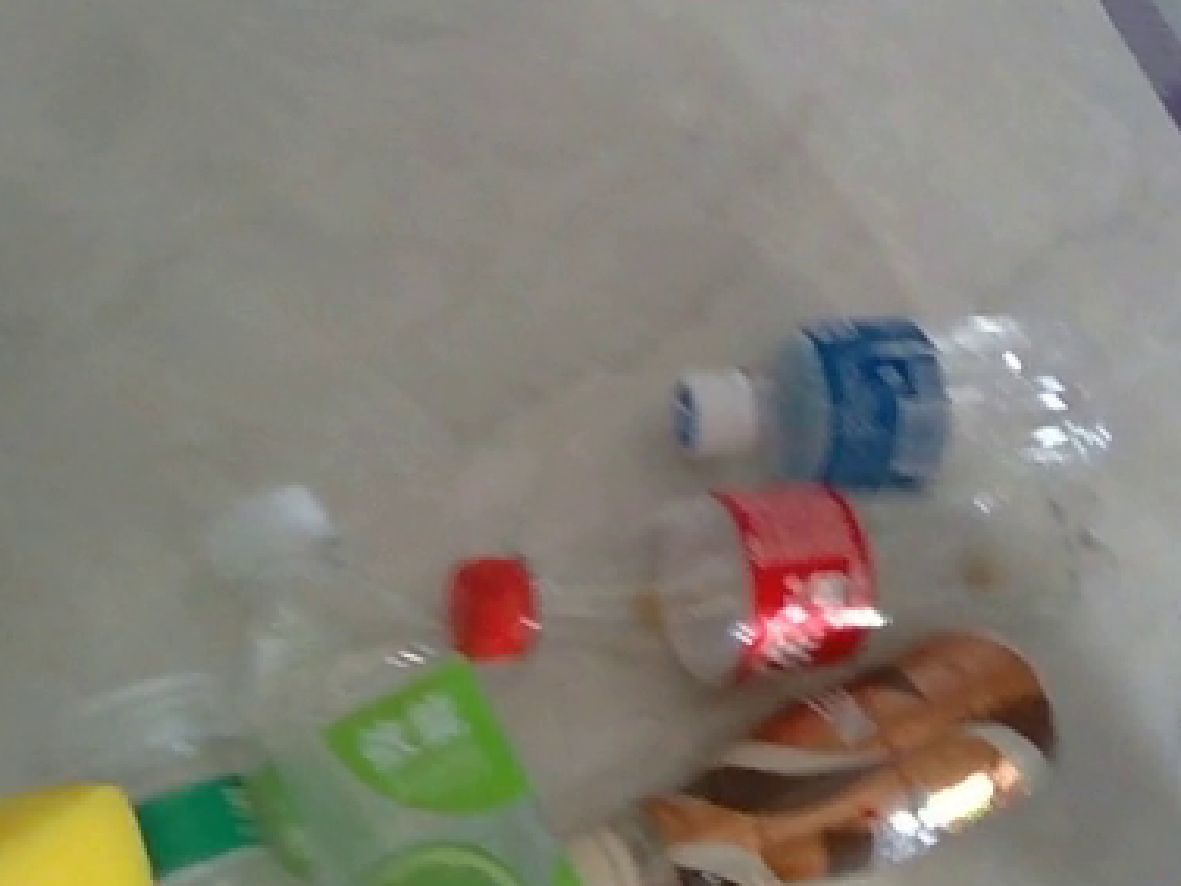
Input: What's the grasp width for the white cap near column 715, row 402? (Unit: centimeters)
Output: About 3.0 centimeters, judging by the image.
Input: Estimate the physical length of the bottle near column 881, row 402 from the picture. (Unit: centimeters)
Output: It's about 15.8 centimeters long.
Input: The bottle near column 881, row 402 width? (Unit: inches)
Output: 2.4 inches
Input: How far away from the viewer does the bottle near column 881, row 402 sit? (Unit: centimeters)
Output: 42.8 centimeters, roughly.
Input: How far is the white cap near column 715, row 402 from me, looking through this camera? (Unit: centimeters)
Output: 42.7 centimeters from the camera.
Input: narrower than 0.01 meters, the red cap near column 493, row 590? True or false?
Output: False.
